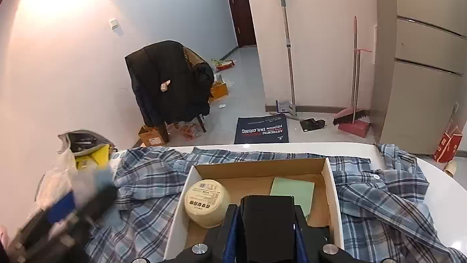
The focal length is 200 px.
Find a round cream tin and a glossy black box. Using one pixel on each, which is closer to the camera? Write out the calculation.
Round cream tin: at (206, 204), depth ≈ 28.9 cm
Glossy black box: at (267, 232), depth ≈ 9.8 cm
Compare the depths: 9.8 < 28.9
Closer to the camera: glossy black box
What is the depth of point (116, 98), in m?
1.51
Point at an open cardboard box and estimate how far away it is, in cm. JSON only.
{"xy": [330, 192], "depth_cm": 29.6}
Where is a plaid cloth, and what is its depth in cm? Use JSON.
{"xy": [388, 219], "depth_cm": 23.6}
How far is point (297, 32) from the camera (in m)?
1.31
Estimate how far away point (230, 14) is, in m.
3.44
